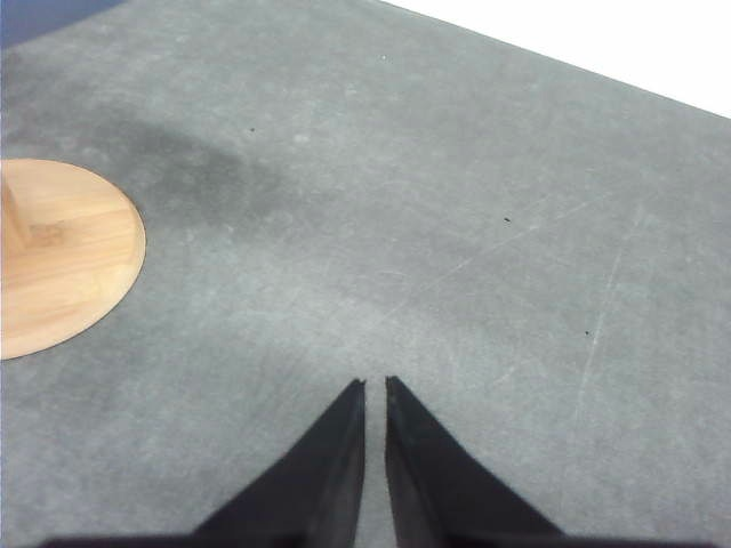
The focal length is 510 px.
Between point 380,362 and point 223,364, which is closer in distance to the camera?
point 223,364

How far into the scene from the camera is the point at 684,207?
1.582 ft

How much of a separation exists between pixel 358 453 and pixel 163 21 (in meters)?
0.531

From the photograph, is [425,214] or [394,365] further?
[425,214]

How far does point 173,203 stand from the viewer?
1.218 feet

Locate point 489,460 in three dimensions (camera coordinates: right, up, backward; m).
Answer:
(0.066, -0.110, -0.302)

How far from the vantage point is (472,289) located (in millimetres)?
376

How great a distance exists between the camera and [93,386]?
28.4 centimetres

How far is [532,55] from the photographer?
23.68 inches

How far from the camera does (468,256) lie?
0.395 meters

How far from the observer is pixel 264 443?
0.931ft

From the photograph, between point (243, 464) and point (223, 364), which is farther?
point (223, 364)

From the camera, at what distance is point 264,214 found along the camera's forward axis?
381 mm

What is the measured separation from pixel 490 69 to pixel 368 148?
211mm

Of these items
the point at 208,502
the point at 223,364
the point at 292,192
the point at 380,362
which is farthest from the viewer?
the point at 292,192

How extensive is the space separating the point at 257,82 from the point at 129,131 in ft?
0.412

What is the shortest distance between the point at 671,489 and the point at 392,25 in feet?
1.690

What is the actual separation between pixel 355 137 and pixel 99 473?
0.317 metres

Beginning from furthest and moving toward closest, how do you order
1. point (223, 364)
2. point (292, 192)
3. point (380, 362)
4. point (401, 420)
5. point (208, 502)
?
point (292, 192) → point (380, 362) → point (223, 364) → point (208, 502) → point (401, 420)

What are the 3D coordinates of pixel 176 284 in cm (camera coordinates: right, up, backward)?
(-12.7, -0.8, -33.2)

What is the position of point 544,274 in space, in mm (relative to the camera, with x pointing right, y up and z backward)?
(130, -1, -398)

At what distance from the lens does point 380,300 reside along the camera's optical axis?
355 millimetres

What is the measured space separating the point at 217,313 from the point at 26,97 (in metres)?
0.253
